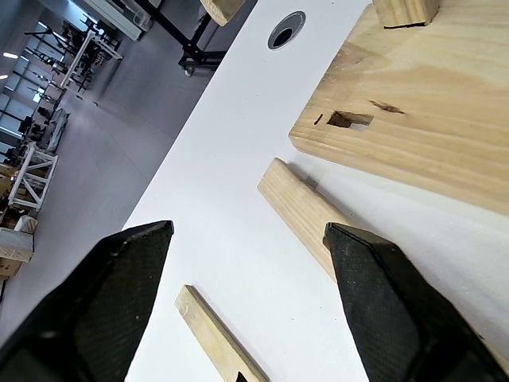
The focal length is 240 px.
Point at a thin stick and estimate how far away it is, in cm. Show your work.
Pixel: (215, 338)
Edge pixels: (204, 351), (229, 331)
Span in the image = sqrt((229 - 204)^2 + (351 - 331)^2) = 32 px
Physical span ≈ 2.8 cm
Depth = focal length * physical span / span in the image = 240 * 2.8 / 32 = 21.0 cm
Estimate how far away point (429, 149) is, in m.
0.141
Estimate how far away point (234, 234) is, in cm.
26.2
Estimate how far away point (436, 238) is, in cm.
14.9
